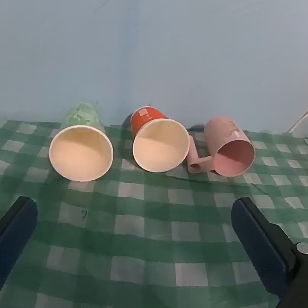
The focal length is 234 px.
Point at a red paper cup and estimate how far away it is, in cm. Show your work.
Position in the image: (159, 143)
Edges: (133, 140), (188, 137)
Span in the image = √((188 - 133)² + (140 - 137)²) = 55 px
True span ≈ 8.3 cm
Depth = focal length × true span / span in the image = 234 × 8.3 / 55 = 35.3 cm
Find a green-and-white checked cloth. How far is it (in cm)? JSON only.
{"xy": [135, 254], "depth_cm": 23.1}
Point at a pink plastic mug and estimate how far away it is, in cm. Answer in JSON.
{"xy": [230, 151], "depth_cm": 39.1}
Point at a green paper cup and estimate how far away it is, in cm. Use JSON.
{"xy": [82, 145], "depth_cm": 36.6}
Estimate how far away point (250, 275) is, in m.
0.21
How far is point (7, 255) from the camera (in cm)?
6.9
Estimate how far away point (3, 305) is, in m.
0.15
